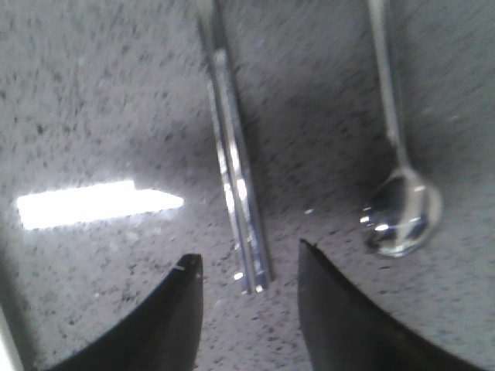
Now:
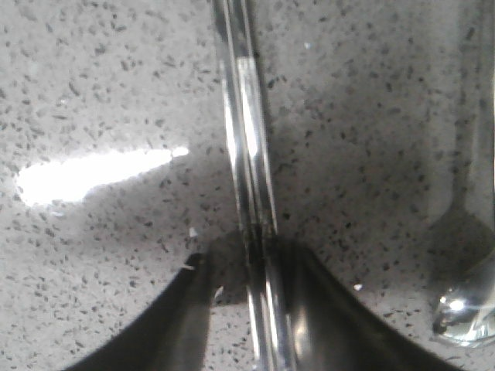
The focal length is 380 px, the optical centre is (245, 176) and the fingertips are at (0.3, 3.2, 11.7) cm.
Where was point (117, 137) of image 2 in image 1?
[137, 105]
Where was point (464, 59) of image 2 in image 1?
[363, 50]
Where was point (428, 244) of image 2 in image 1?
[354, 178]
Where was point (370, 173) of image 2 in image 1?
[308, 128]
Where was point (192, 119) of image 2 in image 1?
[187, 92]
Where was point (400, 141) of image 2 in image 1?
[326, 105]
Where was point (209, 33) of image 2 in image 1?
[196, 36]
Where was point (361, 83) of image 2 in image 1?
[296, 67]
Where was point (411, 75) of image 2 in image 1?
[328, 60]
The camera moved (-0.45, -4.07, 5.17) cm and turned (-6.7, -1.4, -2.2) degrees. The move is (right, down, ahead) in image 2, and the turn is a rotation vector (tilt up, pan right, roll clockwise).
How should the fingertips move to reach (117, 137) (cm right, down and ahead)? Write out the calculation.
In image 1: (137, 105)
Lens distortion: small
Without the rotation = (137, 105) rotated by (6.7, 1.4, 2.2) degrees = (148, 54)
Parallax in y = 54 - 137 = -83 px
Pixels from centre = 54 - 176 = -122 px
Depth = (focal length * move down - pixels from centre * move ahead) / parallax = (380 * (-4.07) - (-122) * 5.17) / (-83) = (-1546.6 - (-630.74)) / (-83) = -915.86 / (-83) = 11.0 cm
Right of the camera = (x - centre x) * depth / focal length = (117 - 245) * 11.0 / 380 = -3.7 cm
Down from the camera = (y - centre y) * depth / focal length = (137 - 176) * 11.0 / 380 = -1.1 cm
Offset = (right, down, depth) - fingertips = (-3.7, -1.1, 11.0) - (0.3, 3.2, 11.7) = (-4.0, -4.3, -0.7) cm
Between the fingers? no
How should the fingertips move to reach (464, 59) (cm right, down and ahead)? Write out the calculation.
In image 1: (363, 50)
Lens distortion: small
Without the rotation = (363, 50) rotated by (6.7, 1.4, 2.2) degrees = (385, 2)
Parallax in x = 385 - 464 = -79 px
Pixels from centre = 385 - 245 = 140 px
Depth = (focal length * move right - pixels from centre * move ahead) / parallax = (380 * (-0.45) - 140 * 5.17) / (-79) = (-171 - 723.8) / (-79) = -894.8 / (-79) = 11.3 cm
Right of the camera = (x - centre x) * depth / focal length = (464 - 245) * 11.3 / 380 = 6.5 cm
Down from the camera = (y - centre y) * depth / focal length = (59 - 176) * 11.3 / 380 = -3.5 cm
Offset = (right, down, depth) - fingertips = (6.5, -3.5, 11.3) - (0.3, 3.2, 11.7) = (6.2, -6.7, -0.4) cm
Between the fingers? no
